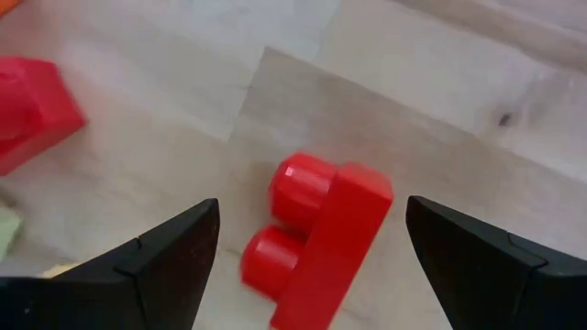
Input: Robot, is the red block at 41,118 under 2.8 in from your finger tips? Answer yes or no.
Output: No.
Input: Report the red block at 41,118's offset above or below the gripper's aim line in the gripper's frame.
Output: Up: 1.2 in.
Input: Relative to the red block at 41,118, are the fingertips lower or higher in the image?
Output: Lower.
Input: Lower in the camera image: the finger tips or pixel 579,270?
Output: Pixel 579,270.
